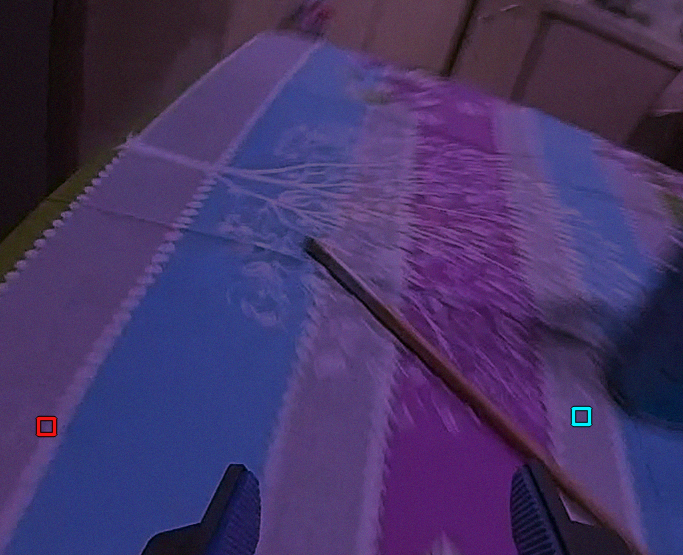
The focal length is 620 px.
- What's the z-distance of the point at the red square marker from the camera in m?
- 0.201m
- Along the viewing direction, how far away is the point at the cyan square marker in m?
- 0.273m
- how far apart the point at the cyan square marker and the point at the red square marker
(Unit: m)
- 0.234m
